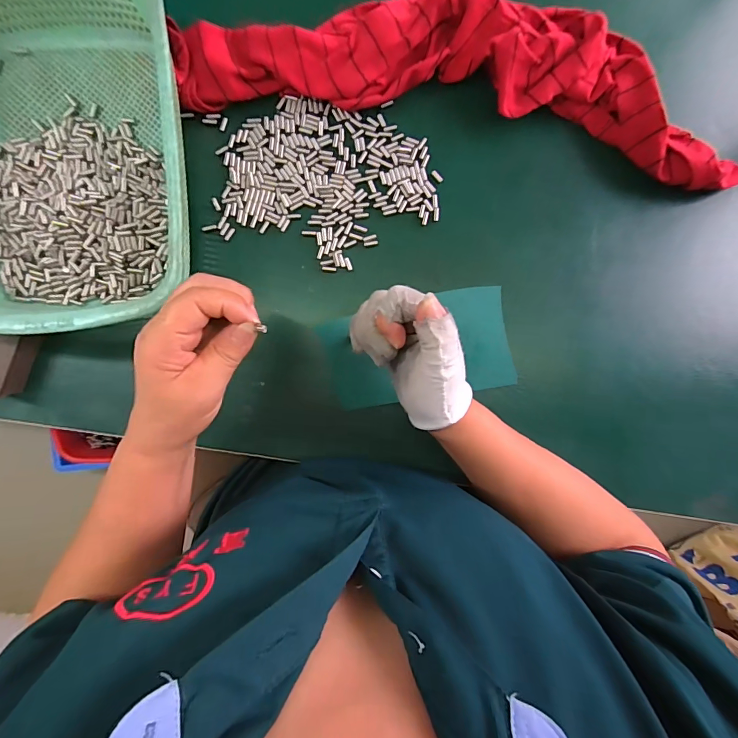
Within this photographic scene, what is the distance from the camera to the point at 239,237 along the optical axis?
411 millimetres

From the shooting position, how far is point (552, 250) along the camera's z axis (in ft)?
1.319

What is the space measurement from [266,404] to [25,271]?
249 millimetres

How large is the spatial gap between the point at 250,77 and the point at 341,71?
0.285 ft

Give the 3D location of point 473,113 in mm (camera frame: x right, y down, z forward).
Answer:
(106, -255, 400)

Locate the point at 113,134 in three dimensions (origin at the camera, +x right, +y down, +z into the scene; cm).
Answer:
(-23.9, -22.3, 40.7)

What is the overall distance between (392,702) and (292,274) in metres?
0.343

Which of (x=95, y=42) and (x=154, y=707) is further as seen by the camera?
(x=95, y=42)

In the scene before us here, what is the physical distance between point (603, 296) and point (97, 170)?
500mm

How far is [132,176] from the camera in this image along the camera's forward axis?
1.298 feet

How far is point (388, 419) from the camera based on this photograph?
0.410m

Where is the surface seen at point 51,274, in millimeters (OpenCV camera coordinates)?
(-290, -88, 401)

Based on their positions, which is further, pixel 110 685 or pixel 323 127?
pixel 323 127

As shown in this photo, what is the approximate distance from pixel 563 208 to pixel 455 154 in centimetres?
12.2

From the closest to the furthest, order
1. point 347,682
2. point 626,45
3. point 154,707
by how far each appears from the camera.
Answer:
point 154,707 → point 347,682 → point 626,45

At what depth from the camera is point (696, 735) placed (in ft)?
0.587

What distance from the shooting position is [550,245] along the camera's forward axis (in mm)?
402

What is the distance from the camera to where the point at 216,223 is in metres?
0.409

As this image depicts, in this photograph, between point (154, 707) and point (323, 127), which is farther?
point (323, 127)

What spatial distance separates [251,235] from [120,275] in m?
0.123

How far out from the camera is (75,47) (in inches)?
15.80

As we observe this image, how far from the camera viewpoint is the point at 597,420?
16.33 inches

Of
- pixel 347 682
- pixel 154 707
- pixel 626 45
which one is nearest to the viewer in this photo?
pixel 154 707
